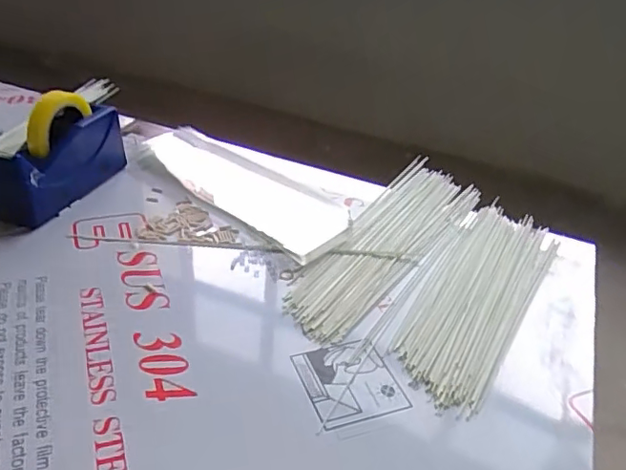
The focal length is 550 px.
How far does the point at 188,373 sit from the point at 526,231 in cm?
53.2

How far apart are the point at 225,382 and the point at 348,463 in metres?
0.137

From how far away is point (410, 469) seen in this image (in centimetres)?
47.3

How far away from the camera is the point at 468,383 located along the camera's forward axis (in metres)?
0.553

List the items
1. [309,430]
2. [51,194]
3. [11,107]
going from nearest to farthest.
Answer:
[309,430] → [51,194] → [11,107]

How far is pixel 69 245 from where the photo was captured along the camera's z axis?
2.329 feet

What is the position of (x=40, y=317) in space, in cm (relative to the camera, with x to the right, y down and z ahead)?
(-29.3, 8.9, 59.0)

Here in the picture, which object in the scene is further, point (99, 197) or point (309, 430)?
point (99, 197)

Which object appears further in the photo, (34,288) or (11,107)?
(11,107)

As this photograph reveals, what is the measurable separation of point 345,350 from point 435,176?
1.496ft

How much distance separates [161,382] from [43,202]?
34.8 centimetres

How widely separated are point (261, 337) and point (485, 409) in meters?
0.229

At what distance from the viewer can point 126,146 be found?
0.967 metres

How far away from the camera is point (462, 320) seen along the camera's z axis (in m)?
0.634

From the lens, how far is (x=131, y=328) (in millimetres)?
583

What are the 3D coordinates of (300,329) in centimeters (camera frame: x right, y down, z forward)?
(-1.4, 10.2, 60.0)

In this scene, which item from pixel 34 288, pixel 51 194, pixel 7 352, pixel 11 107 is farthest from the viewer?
pixel 11 107

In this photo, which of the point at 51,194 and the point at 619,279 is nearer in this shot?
the point at 51,194

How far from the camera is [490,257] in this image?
2.468ft

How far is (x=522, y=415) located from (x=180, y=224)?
479 mm

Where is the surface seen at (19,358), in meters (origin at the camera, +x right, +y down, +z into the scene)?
(-0.289, 0.122, 0.540)

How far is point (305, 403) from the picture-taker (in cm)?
51.2

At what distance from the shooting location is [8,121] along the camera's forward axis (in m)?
1.127
